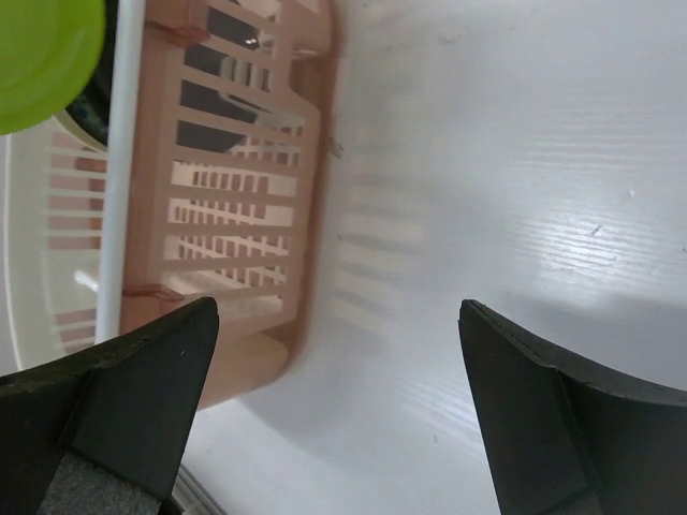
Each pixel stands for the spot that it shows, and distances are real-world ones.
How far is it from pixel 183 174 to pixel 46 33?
0.108 m

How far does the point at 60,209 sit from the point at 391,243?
37.6 centimetres

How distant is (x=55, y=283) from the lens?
1.411 feet

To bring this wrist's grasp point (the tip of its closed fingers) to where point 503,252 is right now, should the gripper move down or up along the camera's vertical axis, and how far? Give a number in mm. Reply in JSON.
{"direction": "up", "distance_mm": 20}

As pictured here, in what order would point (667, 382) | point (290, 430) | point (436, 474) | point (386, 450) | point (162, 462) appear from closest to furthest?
point (162, 462) → point (667, 382) → point (436, 474) → point (386, 450) → point (290, 430)

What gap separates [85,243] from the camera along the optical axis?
46.1 centimetres

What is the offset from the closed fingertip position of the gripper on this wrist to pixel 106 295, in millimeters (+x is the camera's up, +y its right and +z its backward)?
(-2, -118, -62)

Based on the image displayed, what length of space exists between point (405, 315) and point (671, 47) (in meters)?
0.200

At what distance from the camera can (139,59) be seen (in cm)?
20.0

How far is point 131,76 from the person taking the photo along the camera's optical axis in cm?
20.0

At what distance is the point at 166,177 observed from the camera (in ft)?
0.739

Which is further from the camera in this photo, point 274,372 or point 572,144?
point 274,372

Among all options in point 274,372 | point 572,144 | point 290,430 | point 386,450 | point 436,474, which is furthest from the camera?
point 290,430

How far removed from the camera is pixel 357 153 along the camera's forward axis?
32.0 cm

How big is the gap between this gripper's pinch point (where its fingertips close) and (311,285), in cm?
19.9

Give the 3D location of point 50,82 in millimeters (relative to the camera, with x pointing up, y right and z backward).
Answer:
(98, -172, -237)

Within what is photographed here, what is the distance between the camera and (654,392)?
7.1cm

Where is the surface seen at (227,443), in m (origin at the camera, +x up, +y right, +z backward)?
(-0.200, -0.133, -0.443)

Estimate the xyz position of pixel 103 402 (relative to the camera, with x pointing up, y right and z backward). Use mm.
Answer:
(-29, -49, -83)

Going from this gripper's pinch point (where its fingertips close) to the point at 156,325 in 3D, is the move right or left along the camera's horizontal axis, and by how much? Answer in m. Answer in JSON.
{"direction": "left", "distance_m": 0.047}

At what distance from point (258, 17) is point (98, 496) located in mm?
258

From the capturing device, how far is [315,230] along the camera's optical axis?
0.339 m

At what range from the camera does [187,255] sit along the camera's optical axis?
0.805 ft

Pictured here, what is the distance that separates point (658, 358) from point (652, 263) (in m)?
0.044

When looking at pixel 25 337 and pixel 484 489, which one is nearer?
pixel 484 489

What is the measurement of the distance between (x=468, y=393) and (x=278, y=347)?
0.492ft

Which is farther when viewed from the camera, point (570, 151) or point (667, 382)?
point (570, 151)
